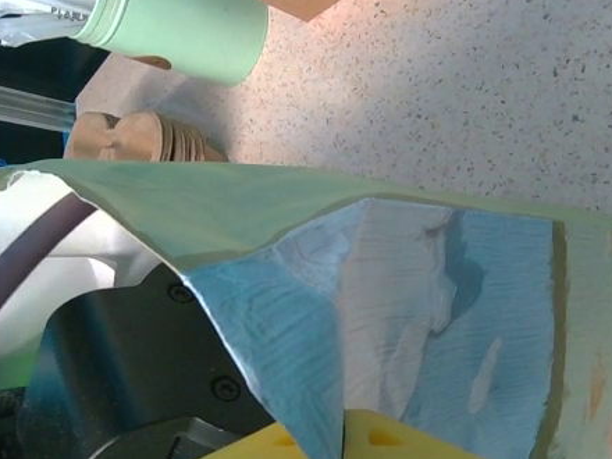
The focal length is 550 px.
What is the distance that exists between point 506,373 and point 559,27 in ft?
0.819

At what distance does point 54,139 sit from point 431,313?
96.5cm

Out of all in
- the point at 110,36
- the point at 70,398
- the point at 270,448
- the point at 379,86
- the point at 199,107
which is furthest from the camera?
the point at 199,107

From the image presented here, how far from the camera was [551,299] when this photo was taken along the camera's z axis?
157mm

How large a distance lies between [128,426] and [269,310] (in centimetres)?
4.2

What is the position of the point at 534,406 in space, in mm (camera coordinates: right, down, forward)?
(67, 52, 155)

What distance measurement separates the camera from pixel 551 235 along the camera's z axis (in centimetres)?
15.7

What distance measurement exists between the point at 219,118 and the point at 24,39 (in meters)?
0.193

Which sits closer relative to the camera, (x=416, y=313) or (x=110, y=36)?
(x=416, y=313)

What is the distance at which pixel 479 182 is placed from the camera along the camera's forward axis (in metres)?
0.344

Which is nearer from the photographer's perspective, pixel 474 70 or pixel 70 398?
pixel 70 398

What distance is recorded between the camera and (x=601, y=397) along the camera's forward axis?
0.648ft

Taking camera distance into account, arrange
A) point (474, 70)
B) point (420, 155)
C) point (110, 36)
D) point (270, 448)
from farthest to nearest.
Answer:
point (110, 36), point (420, 155), point (474, 70), point (270, 448)

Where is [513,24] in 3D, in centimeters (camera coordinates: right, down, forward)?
(13.0, -12.9, 33.5)

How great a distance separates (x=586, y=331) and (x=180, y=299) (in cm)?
13.5

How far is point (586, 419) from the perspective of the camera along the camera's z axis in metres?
0.188

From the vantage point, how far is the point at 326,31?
0.465 metres

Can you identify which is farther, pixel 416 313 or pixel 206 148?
pixel 206 148

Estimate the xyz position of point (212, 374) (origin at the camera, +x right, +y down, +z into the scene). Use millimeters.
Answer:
(-19, 30, 114)

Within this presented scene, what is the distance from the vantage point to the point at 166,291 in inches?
5.02

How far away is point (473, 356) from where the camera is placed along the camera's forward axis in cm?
13.5

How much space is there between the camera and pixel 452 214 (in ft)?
0.416

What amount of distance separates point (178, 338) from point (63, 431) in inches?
1.11
